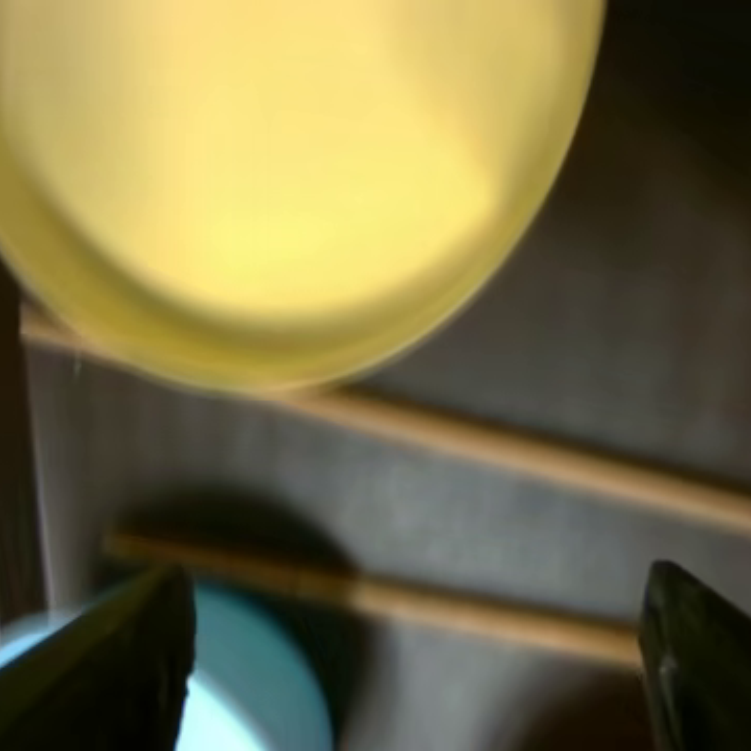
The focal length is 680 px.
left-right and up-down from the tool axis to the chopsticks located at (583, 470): 4.7 centimeters to the right / 3.0 centimeters down.
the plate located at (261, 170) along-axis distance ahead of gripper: 12.6 centimeters.
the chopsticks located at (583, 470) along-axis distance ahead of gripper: 8.5 centimeters.
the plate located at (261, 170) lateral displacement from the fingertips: 4.2 centimeters to the left.
